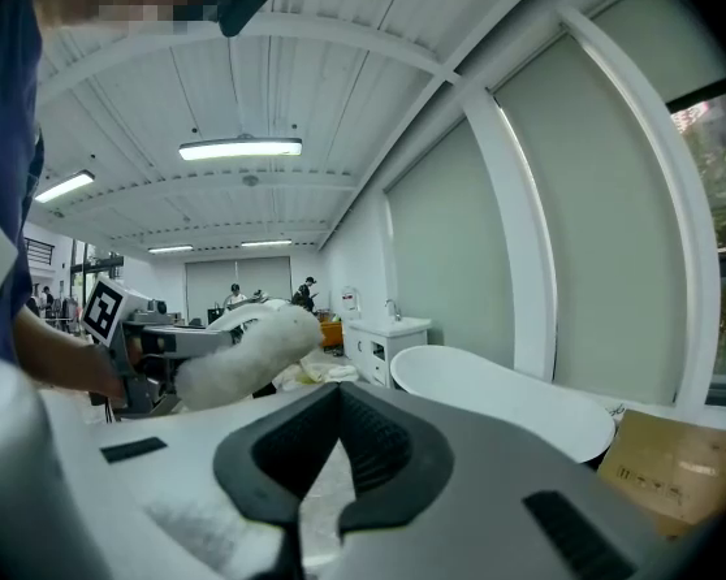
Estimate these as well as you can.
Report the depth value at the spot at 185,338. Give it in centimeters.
15.5 cm

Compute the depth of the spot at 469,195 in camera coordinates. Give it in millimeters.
1433 mm

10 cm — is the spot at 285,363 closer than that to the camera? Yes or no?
No

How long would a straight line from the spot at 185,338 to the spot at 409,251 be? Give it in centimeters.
227.2 cm

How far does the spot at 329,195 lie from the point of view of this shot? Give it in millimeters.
3092 mm

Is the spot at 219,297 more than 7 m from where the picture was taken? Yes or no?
No

